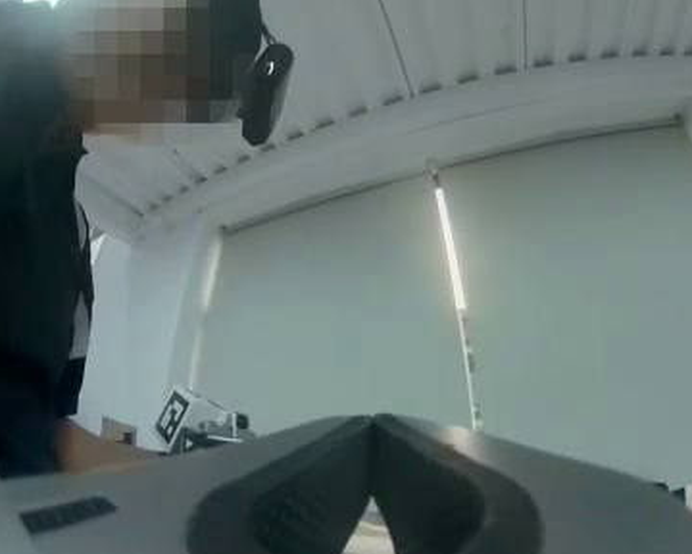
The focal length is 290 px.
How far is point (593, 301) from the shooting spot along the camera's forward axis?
1080 mm

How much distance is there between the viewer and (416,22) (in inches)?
39.39

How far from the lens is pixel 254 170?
1.684 m

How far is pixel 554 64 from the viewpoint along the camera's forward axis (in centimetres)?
107.9

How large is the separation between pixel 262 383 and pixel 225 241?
3.721 ft

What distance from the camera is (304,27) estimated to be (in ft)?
3.368

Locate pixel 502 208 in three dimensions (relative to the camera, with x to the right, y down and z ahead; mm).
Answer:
(909, -401, 1521)

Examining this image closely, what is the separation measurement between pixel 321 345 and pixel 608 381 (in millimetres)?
1449

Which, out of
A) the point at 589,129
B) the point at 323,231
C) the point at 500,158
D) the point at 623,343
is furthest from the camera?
the point at 323,231

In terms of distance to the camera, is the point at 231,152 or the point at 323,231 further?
the point at 323,231

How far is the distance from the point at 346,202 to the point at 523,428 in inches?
67.84

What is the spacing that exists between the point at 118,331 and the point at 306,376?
220.3 cm

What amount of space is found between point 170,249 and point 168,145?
44.46 inches

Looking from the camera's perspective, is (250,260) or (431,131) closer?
(431,131)

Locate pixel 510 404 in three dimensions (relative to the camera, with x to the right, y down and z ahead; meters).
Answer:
(0.699, 0.558, 1.075)

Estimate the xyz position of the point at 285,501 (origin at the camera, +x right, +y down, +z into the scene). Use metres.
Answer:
(-0.018, 0.061, 0.068)

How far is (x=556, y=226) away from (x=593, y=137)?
2.429 feet

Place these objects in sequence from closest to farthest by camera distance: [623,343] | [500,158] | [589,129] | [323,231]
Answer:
[623,343] → [589,129] → [500,158] → [323,231]

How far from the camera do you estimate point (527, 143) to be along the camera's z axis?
134.9cm

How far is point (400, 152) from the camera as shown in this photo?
1621mm

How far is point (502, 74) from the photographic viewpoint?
1170 mm

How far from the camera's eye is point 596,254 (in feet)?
3.789
